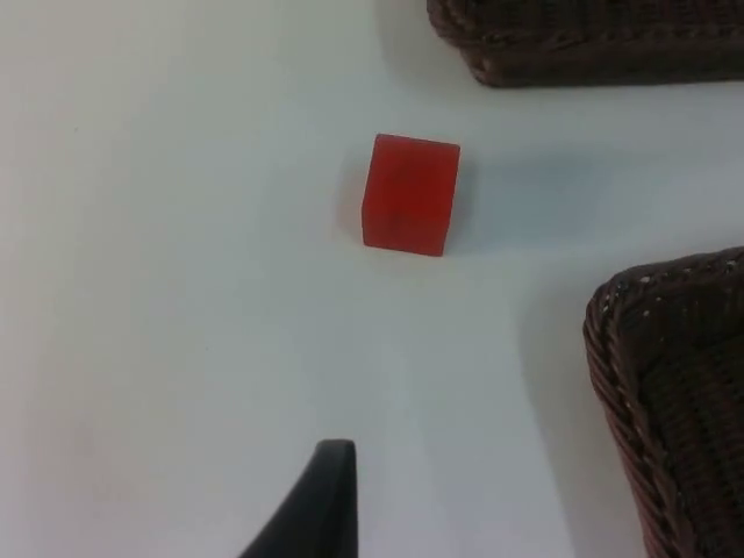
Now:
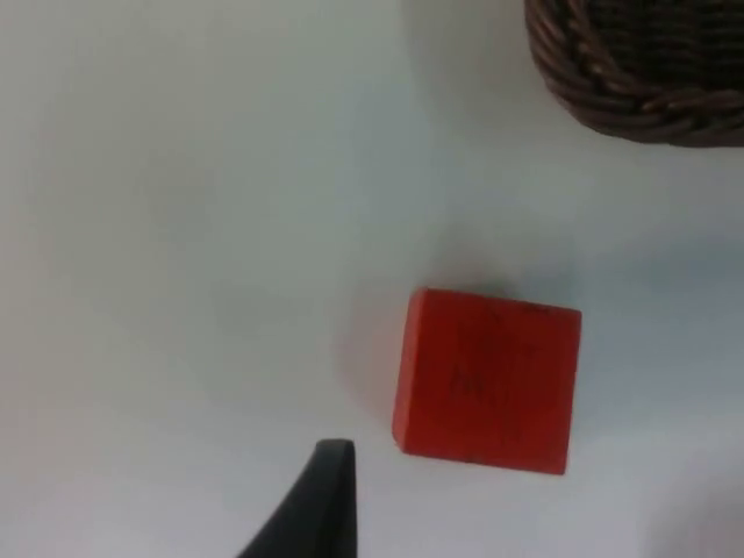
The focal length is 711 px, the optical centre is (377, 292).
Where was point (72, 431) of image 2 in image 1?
[180, 241]
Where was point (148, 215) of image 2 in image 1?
[231, 134]
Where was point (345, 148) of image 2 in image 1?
[344, 102]
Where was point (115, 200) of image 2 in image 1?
[214, 126]
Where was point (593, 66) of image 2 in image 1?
[457, 20]
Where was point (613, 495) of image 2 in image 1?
[497, 284]
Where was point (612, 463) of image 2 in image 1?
[496, 266]
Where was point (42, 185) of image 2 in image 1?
[175, 119]
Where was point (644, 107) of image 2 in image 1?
[483, 38]
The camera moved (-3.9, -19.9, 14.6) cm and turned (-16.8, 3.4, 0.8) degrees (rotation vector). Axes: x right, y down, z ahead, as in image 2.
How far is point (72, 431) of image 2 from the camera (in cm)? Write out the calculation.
Same point in image 1: (180, 241)
Lens distortion: small
With the camera's turn undone = (180, 241) rotated by (16.8, -3.4, -0.8) degrees = (116, 21)
Disparity in y = 21 - 431 = -410 px
Pixels from centre = 21 - 292 = -271 px
Depth = (focal length * move down - pixels from centre * move ahead) / disparity = (711 * (-19.9) - (-271) * 14.6) / (-410) = (-14148.9 - (-3956.6)) / (-410) = -10192.3 / (-410) = 24.9 cm
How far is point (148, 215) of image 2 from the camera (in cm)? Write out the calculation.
Same point in image 1: (231, 134)
Lens distortion: small
With the camera's turn undone = (231, 134) rotated by (16.8, -3.4, -0.8) degrees = (162, -109)
Disparity in y = -109 - 215 = -324 px
Pixels from centre = -109 - 292 = -401 px
Depth = (focal length * move down - pixels from centre * move ahead) / disparity = (711 * (-19.9) - (-401) * 14.6) / (-324) = (-14148.9 - (-5854.6)) / (-324) = -8294.3 / (-324) = 25.6 cm
